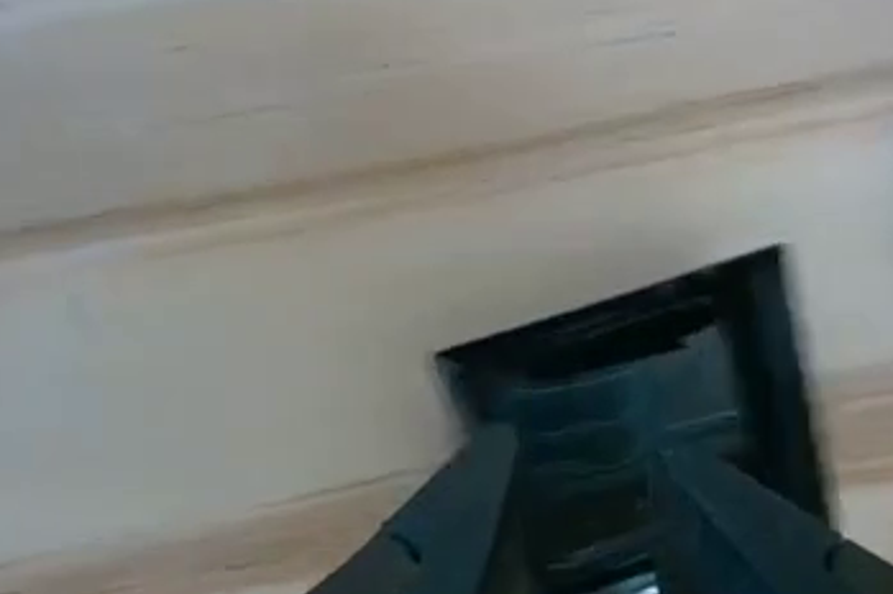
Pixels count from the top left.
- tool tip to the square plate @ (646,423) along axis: 42 mm.
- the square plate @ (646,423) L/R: Right.
